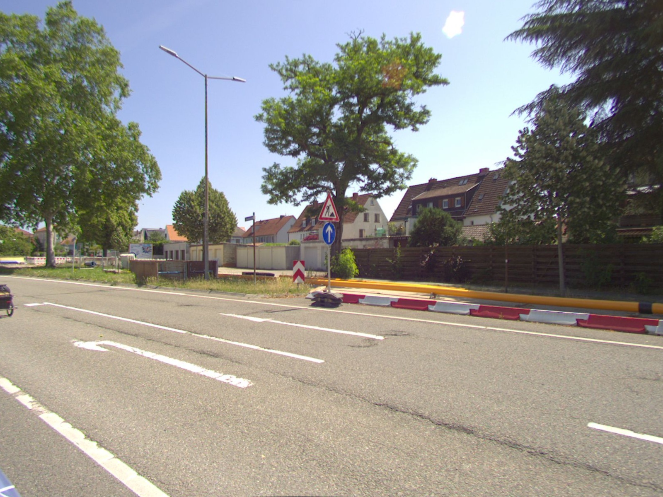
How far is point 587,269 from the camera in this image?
54.9ft

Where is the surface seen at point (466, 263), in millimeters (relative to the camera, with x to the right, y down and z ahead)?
(6589, 719, 20910)

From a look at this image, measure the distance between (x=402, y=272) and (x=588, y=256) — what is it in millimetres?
9096

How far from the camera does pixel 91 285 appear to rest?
64.3 feet

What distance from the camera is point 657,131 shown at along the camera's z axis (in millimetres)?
17224

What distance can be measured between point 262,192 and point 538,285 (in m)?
15.3

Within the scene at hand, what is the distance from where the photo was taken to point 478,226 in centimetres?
4807

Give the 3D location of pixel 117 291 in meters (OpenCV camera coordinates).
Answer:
(-8.66, 1.71, 16.14)

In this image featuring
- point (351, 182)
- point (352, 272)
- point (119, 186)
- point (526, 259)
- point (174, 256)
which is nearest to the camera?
point (526, 259)

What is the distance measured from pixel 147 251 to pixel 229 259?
26.5 metres

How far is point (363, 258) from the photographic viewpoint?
26.1 meters

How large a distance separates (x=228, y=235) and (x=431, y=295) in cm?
2544

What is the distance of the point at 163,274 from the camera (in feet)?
66.1

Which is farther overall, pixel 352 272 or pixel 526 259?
pixel 352 272

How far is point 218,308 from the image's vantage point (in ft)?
35.7

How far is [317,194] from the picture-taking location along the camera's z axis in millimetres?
22914

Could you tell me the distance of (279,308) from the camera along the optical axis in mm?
10838

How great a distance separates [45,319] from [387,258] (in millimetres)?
18479

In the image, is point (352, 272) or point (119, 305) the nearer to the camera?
point (119, 305)

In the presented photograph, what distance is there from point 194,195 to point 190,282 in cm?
2081

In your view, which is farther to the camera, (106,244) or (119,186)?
(106,244)

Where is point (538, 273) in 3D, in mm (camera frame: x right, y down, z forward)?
(8757, 1011, 18304)

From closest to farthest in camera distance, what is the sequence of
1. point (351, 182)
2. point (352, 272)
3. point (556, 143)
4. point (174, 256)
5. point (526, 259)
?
point (556, 143) → point (526, 259) → point (351, 182) → point (352, 272) → point (174, 256)
